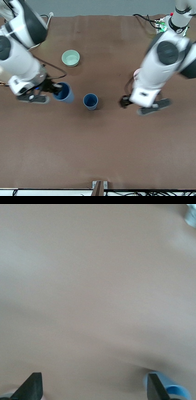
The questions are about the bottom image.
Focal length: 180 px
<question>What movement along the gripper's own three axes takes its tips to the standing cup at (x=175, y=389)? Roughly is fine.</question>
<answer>right 17 cm; down 12 cm; forward 23 cm</answer>
